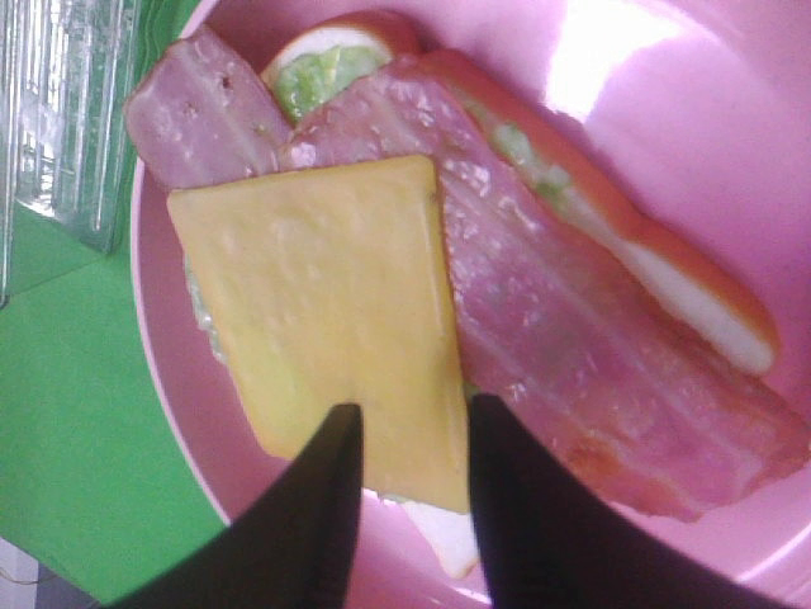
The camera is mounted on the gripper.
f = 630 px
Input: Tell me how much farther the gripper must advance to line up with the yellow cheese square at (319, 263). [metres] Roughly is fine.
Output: I'd say 0.04 m.
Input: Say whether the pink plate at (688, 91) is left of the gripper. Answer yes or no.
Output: No
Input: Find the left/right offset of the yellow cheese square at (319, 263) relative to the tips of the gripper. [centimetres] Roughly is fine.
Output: Just about 2 cm to the left.
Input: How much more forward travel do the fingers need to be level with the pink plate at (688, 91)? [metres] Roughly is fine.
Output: About 0.04 m, forward only.
